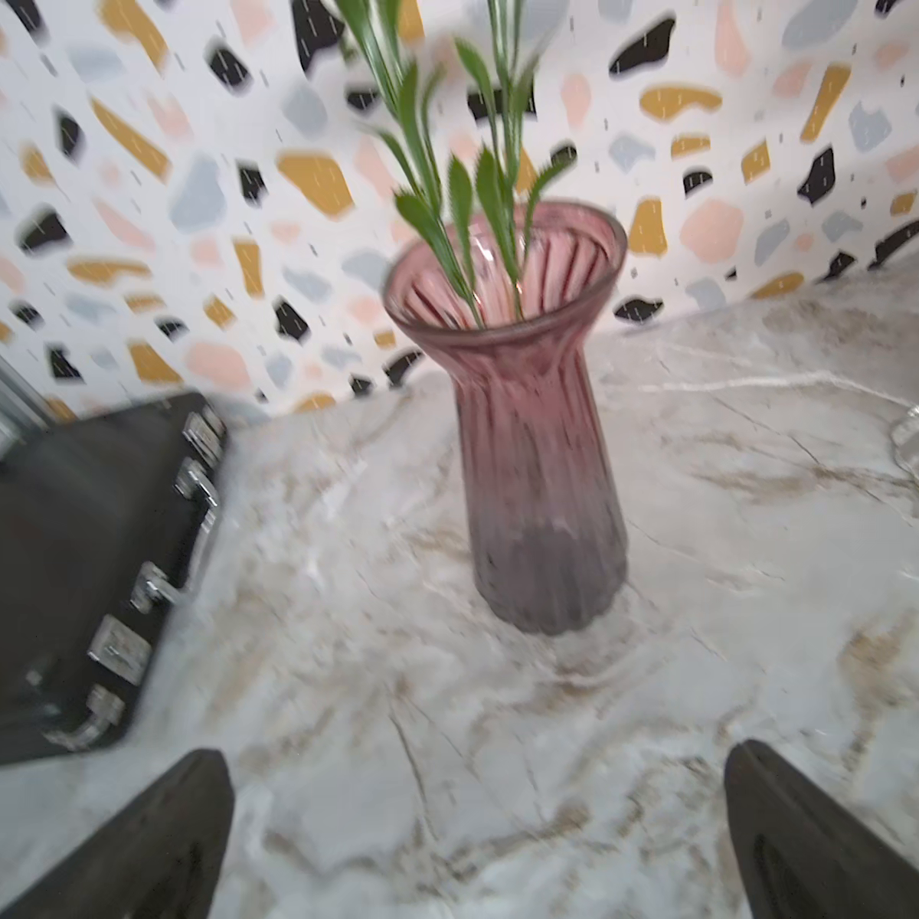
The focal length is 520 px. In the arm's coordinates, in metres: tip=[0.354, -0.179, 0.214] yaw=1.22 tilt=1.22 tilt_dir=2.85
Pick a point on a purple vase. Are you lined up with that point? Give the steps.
Purple vase: at (532, 595)
Going straight down, the gripper lands at: (551, 902)
Offset right in the picture ≈ 0.006 m, after correcting for the viewing angle (in raw pixels, the point is left of the landing spot)
Offset up in the picture ≈ 0.129 m
Picture right, in the arm's axes = (cos(yaw), sin(yaw)) = (cos(1.22), sin(1.22)) = (0.344, 0.939)
Picture up, in the arm's axes = (-sin(yaw), cos(yaw)) = (-0.939, 0.344)
Move = offset right · picture right + offset up · picture up = 0.006 · (0.344, 0.939) + 0.129 · (-0.939, 0.344) = (-0.119, 0.050) m
New position = tip + move = (0.354, -0.179) + (-0.119, 0.050) = (0.235, -0.129) m
Length of the move = √((-0.119)² + 0.050²) = 0.129 m
Lined up (within 0.02 m)? 0.129 ≥ 0.02, so no
